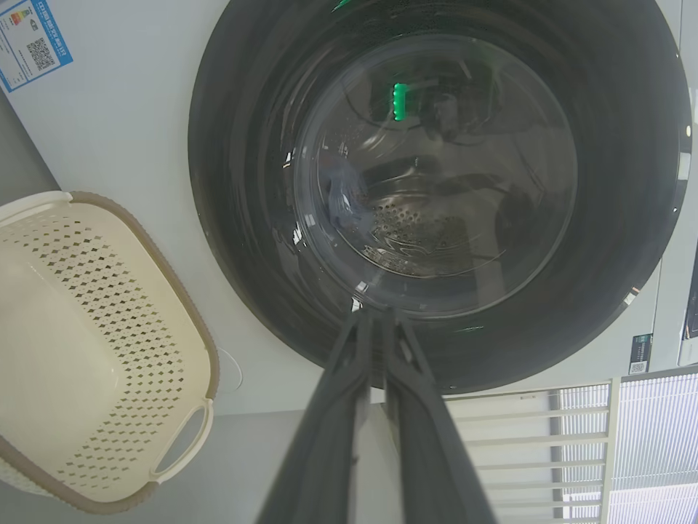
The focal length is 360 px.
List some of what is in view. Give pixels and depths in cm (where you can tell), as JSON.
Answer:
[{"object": "white railing", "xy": [539, 437]}, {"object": "door", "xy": [249, 145], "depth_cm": 37.0}]

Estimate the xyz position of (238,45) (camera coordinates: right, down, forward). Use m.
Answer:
(-0.097, -0.191, 0.328)

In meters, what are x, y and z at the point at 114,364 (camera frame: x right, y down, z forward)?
(-0.327, 0.145, 0.516)

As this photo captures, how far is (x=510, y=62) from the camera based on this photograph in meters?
0.31

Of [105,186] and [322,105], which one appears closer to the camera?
[322,105]

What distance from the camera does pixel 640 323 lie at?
0.39m

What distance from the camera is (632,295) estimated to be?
0.33 meters

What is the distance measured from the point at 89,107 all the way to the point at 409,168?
0.36 meters

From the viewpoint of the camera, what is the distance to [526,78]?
312mm

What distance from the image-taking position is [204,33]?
35.8 cm

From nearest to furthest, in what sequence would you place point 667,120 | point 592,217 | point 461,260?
point 667,120
point 592,217
point 461,260

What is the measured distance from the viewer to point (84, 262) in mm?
457

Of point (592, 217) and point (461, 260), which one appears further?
point (461, 260)

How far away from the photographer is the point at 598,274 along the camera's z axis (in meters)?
0.34

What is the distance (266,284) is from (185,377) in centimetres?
20.4

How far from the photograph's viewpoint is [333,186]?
1.321 feet

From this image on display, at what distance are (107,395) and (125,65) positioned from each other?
0.41 metres

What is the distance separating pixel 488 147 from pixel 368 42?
0.15 m
